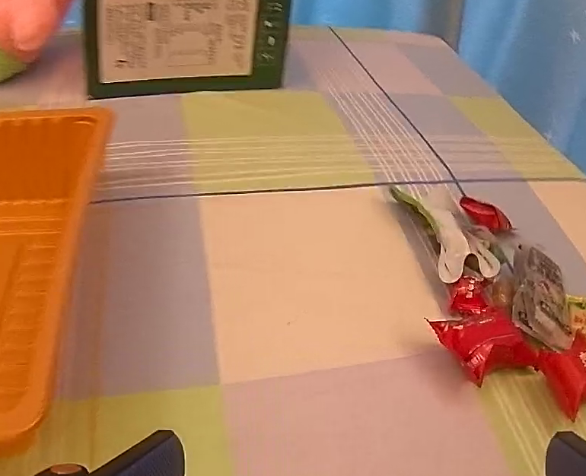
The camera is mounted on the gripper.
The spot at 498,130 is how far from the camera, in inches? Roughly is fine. 23 inches or so.
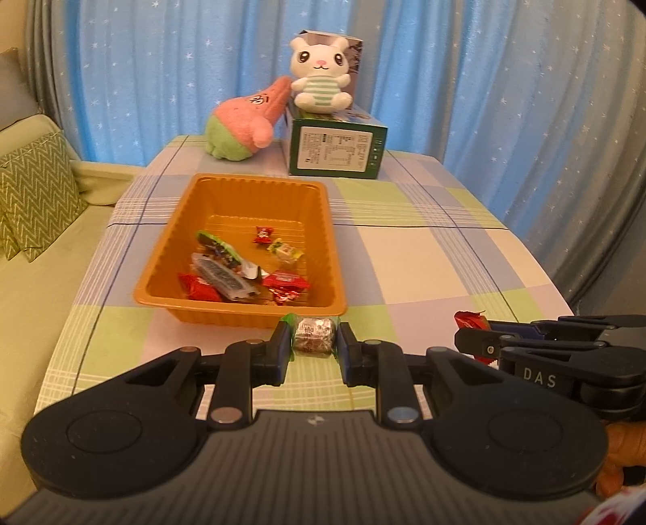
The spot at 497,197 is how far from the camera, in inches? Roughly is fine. 39 inches or so.
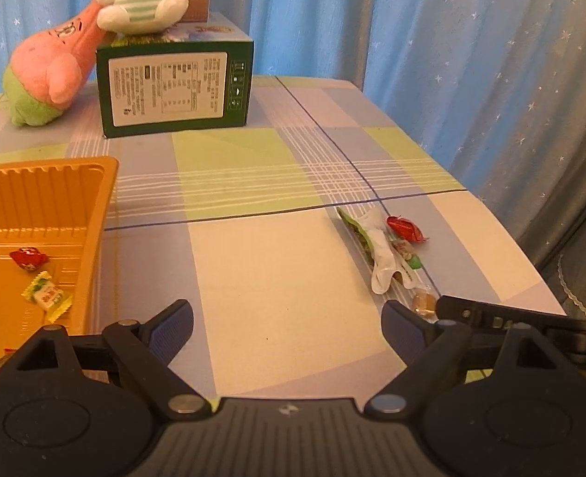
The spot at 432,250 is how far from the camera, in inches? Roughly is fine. 14 inches or so.
